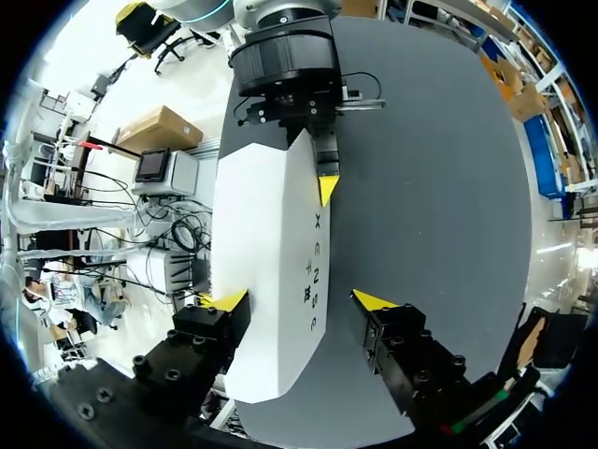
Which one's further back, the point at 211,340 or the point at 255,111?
the point at 255,111
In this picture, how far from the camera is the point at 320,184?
about 7.4 inches
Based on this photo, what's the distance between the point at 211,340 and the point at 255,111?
about 6.8 inches
